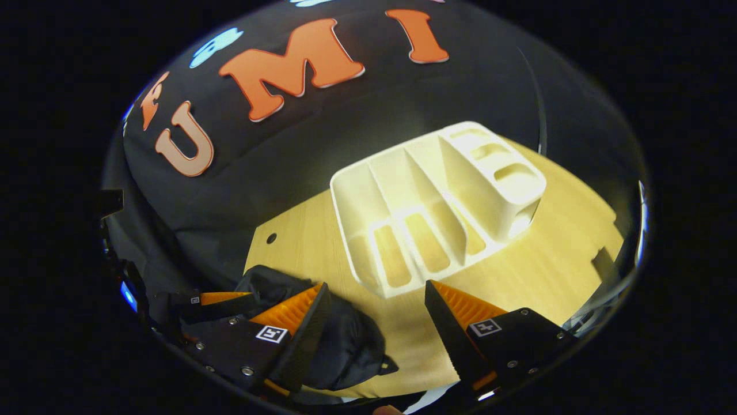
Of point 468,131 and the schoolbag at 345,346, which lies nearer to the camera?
The schoolbag at 345,346 is in front.
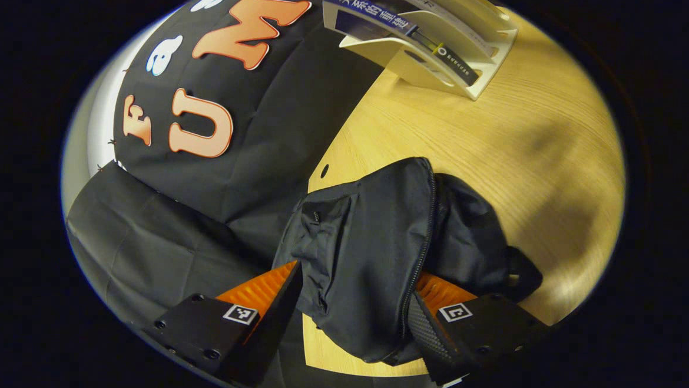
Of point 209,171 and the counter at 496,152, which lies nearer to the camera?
The counter at 496,152 is in front.
